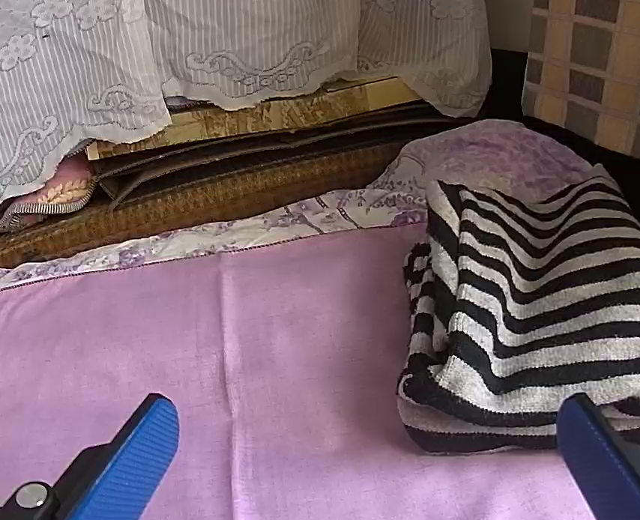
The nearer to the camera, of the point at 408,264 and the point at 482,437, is the point at 482,437.
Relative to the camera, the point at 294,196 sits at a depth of 56 centimeters.
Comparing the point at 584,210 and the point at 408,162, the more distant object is the point at 408,162.
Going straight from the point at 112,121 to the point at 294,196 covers 24 centimeters.
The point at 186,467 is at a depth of 23 centimeters.
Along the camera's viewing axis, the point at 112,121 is 44 centimeters out.
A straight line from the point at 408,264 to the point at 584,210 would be 15 centimeters long.
